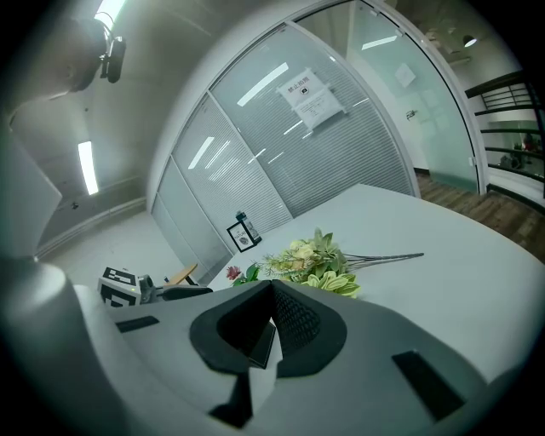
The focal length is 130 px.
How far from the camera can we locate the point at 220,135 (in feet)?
3.86

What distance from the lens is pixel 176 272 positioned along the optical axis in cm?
274.3

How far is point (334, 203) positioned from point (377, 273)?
0.56 metres

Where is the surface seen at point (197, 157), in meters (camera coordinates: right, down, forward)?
(-0.931, -0.747, 1.407)

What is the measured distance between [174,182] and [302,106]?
83.21 inches

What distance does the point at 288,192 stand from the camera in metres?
1.16

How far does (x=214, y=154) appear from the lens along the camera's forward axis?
1.30 metres

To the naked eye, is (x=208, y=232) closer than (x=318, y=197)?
No

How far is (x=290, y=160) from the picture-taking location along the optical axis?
103.5 cm

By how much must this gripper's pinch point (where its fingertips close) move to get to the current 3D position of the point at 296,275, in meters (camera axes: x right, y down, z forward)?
(0.063, 0.079, 0.167)

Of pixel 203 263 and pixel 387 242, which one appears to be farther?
pixel 203 263

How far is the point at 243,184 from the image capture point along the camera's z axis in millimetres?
1293

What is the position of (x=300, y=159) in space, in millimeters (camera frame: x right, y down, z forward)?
(234, -479, 1004)

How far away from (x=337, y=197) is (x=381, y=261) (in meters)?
0.60

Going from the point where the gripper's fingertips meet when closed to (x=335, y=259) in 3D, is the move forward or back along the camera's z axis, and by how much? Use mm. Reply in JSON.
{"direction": "forward", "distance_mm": 123}

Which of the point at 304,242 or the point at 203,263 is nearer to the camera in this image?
the point at 304,242

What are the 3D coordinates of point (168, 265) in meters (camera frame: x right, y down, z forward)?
(-2.660, 1.234, 2.659)

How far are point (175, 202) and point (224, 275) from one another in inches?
79.02

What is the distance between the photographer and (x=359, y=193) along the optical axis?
57.6 centimetres

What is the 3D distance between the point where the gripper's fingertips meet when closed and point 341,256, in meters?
0.18

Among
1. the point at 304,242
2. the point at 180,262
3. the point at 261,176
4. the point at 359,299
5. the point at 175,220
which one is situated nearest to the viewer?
the point at 359,299

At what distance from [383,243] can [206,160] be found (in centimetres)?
170.4

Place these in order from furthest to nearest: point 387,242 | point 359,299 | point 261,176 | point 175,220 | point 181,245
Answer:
point 181,245
point 175,220
point 261,176
point 387,242
point 359,299

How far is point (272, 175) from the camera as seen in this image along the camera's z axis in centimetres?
115.2

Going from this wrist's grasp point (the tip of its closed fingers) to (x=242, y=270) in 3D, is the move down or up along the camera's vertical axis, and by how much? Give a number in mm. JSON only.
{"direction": "down", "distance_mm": 215}

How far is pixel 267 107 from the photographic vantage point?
0.91 m

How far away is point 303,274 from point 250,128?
4.136 ft
